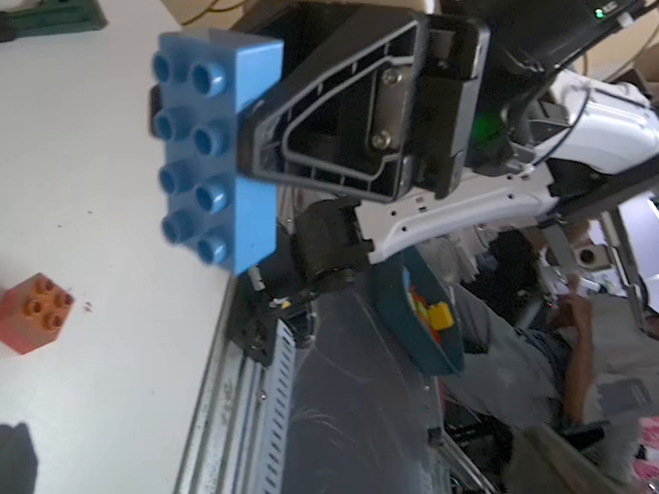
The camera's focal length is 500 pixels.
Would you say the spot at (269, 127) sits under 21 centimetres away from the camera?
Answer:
Yes
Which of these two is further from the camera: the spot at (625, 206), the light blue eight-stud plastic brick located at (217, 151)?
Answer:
The spot at (625, 206)
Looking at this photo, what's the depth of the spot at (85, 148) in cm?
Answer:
42.5 centimetres
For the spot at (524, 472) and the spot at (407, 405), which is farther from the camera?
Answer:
The spot at (407, 405)
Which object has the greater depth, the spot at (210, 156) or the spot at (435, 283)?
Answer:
The spot at (435, 283)
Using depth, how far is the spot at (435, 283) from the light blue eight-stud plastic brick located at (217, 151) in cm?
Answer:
91.0 centimetres
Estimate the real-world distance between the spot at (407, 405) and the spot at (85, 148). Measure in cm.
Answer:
64.6 centimetres
